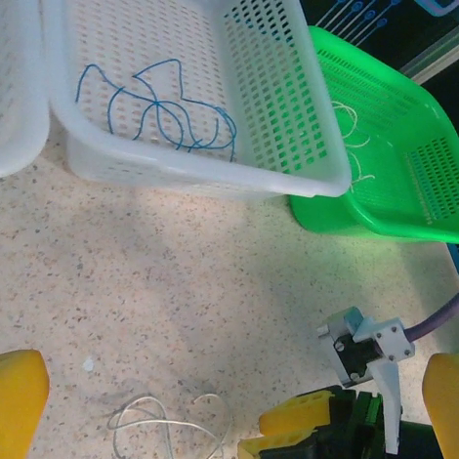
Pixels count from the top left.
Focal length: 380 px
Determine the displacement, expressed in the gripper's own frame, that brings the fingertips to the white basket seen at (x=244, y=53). Right: 1.0 cm, up: 6.0 cm, forward: 43.2 cm
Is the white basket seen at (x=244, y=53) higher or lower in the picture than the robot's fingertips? Higher
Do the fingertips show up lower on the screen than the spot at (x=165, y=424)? No
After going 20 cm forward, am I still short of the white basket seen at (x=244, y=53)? Yes
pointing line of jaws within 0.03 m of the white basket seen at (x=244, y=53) No
